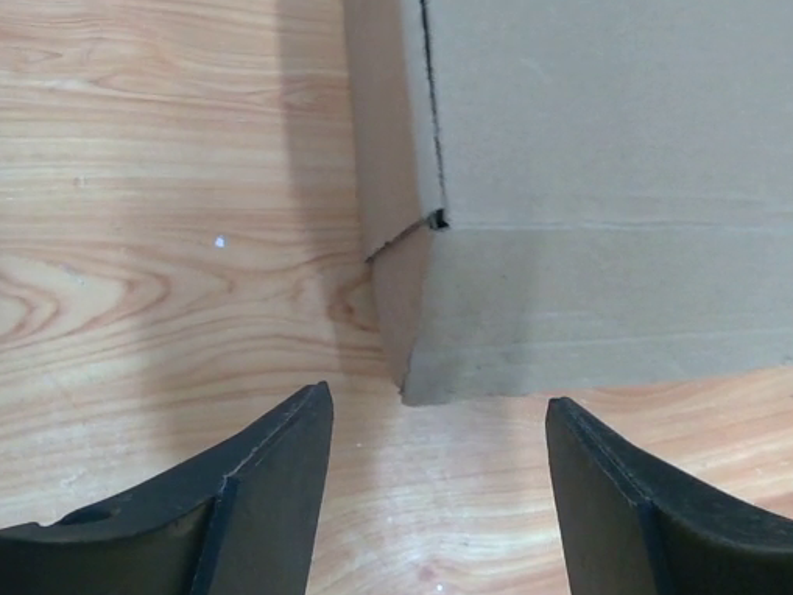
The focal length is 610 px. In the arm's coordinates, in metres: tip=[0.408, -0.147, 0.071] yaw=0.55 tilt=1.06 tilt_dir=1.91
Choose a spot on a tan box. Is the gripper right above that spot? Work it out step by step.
Tan box: at (642, 165)
Spot straight below the gripper: (376, 406)
Offset right in the picture ~ 0.057 m
Offset up in the picture ~ 0.067 m
Picture right, in the arm's axes = (cos(yaw), sin(yaw)) = (cos(0.55), sin(0.55)) = (0.853, 0.523)
Picture up, in the arm's axes = (-sin(yaw), cos(yaw)) = (-0.523, 0.853)
Move = offset right * picture right + offset up * picture up = 0.057 * (0.853, 0.523) + 0.067 * (-0.523, 0.853) = (0.014, 0.087) m
Target = tip + move = (0.408, -0.147) + (0.014, 0.087) = (0.422, -0.060) m
Length of the move = sqrt(0.014**2 + 0.087**2) = 0.088 m
Lined up (within 0.02 m)? 0.088 >= 0.02, so no
